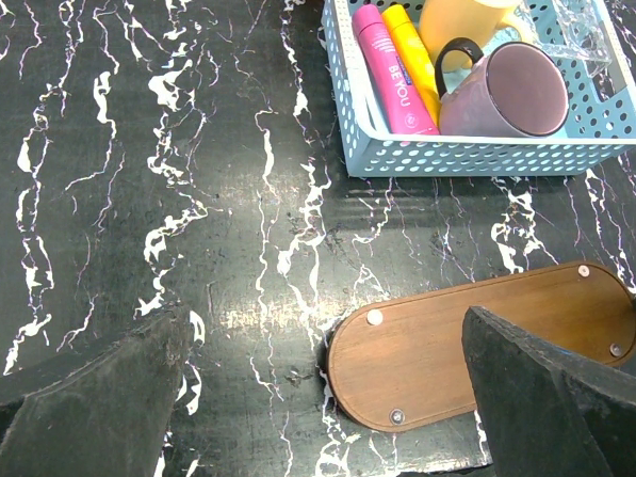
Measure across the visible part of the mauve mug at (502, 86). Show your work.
Actual size: about 7.9 cm
Endpoints: (501, 135), (503, 45)
Apparent size = sqrt((503 - 501)^2 + (135 - 45)^2) = 90 px
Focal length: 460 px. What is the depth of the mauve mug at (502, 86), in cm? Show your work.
Distance = focal length * actual size / apparent size = 460 * 7.9 / 90 = 40.4 cm
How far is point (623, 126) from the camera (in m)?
0.449
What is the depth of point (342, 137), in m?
0.436
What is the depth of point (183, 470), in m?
0.330
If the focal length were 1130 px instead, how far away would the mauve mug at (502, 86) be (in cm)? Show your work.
Distance = focal length * actual size / apparent size = 1130 * 7.9 / 90 = 99.2 cm
